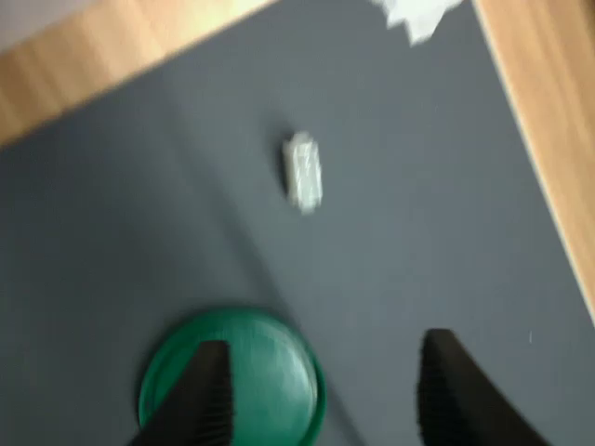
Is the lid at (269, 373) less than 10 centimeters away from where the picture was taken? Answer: no
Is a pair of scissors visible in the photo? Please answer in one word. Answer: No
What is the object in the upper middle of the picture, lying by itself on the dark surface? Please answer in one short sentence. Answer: It is a small, pale, roughly rectangular piece.
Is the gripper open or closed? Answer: It is open.
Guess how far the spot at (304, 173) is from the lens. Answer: roughly 25.2 centimeters
